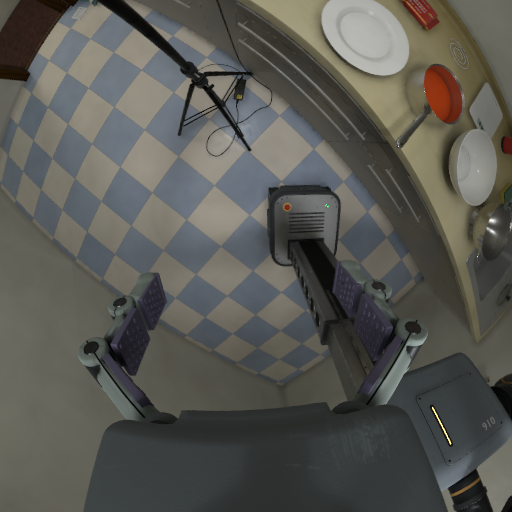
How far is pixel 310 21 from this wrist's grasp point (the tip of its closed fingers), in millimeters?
672

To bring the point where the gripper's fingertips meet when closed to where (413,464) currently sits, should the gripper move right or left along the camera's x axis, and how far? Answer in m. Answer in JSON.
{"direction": "right", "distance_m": 0.036}

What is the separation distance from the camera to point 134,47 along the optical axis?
3.058 ft

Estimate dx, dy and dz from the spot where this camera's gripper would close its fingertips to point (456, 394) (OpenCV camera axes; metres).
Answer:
(0.357, 0.228, 0.112)

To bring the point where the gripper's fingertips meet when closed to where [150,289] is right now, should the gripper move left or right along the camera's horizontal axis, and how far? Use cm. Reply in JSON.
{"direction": "left", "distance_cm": 5.3}

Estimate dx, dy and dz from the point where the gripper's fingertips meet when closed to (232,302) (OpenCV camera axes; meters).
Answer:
(-0.182, 0.354, 1.690)

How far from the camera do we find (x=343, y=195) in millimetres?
1482

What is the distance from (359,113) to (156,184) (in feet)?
4.091

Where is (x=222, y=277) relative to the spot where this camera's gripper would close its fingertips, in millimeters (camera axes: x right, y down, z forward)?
(-244, 144, 1581)

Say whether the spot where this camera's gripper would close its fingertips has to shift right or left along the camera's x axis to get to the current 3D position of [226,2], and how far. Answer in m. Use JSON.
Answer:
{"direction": "left", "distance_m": 0.094}

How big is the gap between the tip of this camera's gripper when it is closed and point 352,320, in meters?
0.707

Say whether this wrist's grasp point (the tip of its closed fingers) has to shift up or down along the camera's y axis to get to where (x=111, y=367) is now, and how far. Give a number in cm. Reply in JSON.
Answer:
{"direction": "down", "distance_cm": 2.6}

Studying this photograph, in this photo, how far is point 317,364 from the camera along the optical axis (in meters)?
2.260

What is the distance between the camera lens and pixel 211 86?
23.97 inches

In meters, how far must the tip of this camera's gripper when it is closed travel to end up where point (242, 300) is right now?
1.722

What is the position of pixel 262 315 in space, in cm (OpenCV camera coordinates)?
(5.4, 49.6, 190.7)

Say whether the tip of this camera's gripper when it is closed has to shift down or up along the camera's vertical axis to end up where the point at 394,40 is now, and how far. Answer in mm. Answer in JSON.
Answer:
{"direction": "up", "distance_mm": 615}

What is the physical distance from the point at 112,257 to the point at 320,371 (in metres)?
2.225

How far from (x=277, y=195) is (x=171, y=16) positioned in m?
1.293

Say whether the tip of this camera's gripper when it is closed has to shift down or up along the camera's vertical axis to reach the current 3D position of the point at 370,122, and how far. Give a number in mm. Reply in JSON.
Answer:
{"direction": "up", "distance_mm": 425}
